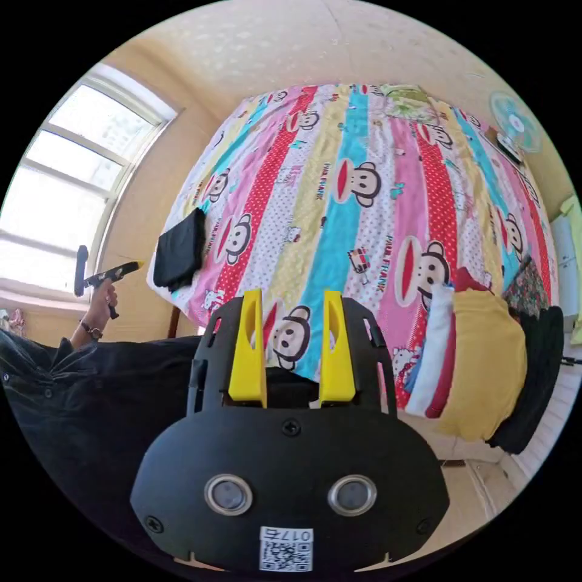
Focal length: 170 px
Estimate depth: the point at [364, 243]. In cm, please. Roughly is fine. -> Depth: 47 centimeters.
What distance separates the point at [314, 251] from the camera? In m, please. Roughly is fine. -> The camera is 0.52 meters from the point at [314, 251].
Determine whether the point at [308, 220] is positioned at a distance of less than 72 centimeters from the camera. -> Yes.
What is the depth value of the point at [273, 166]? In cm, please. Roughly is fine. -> Depth: 61 centimeters.
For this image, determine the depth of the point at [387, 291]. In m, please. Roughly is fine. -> Looks like 0.44 meters.
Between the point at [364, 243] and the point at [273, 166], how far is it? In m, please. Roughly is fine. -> It's about 0.53 meters.
